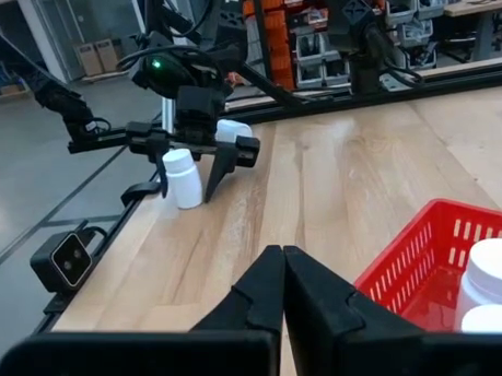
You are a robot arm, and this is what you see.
- width (the bottle located at <179, 164>) (inches): 1.5
- the bottle located at <179, 164> depth estimate (inches): 17.7
- less depth (the red basket located at <410, 280> vs the round white cap located at <490, 318>): round white cap
